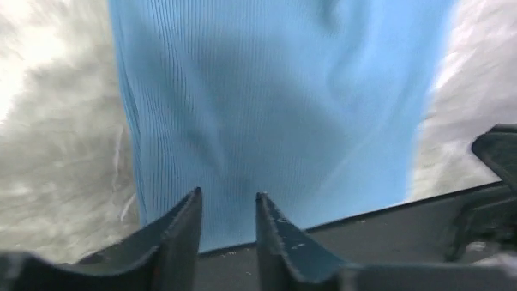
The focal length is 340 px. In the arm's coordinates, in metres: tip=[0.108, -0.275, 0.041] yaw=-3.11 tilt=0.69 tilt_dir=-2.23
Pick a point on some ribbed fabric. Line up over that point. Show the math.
Ribbed fabric: at (278, 69)
Going straight down, the gripper lands at: (200, 171)
Gap right in the image: about 0.046 m
Gap up in the image: about 0.050 m
Image right, in the arm's axes = (cos(yaw), sin(yaw)) = (cos(-3.11), sin(-3.11)) = (-1.000, -0.032)
Image up, in the arm's axes = (-sin(yaw), cos(yaw)) = (0.032, -1.000)
Move = gap right * image right + gap up * image up = 0.046 * (-1.000, -0.032) + 0.050 * (0.032, -1.000) = (-0.044, -0.051) m
Target = tip + move = (0.108, -0.275) + (-0.044, -0.051) = (0.064, -0.326) m
Length of the move = sqrt((-0.044)^2 + (-0.051)^2) = 0.067 m
Lined up before moving (within 0.02 m)? 0.067 >= 0.02, so no
